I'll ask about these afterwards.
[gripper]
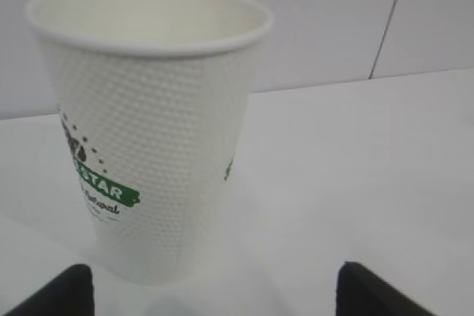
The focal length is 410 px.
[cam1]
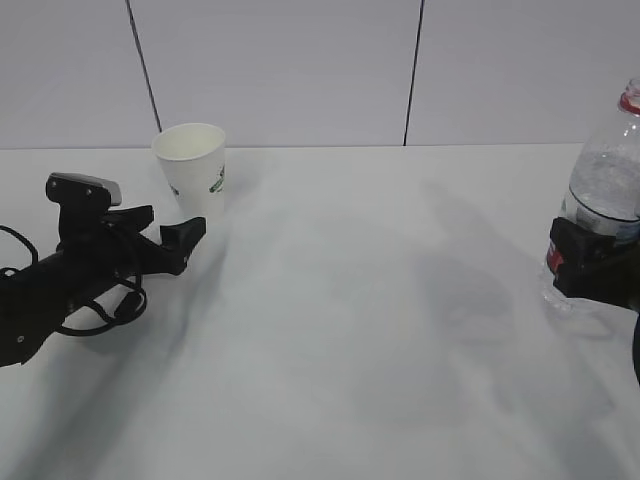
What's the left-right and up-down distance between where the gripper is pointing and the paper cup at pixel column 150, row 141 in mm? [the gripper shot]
Shift 22 mm left and 38 mm up.
